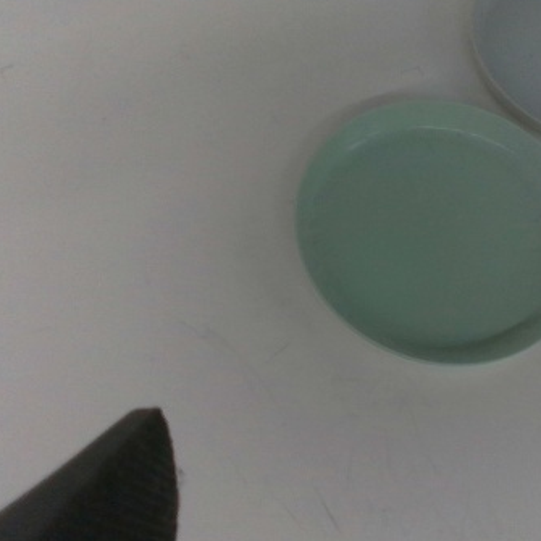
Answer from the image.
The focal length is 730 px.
Where does the mint green bowl @ (440, 223) sit, left or right, with respect to the gripper? right
79 cm forward along the gripper axis — would that still leave it short of the mint green bowl @ (440, 223)? No
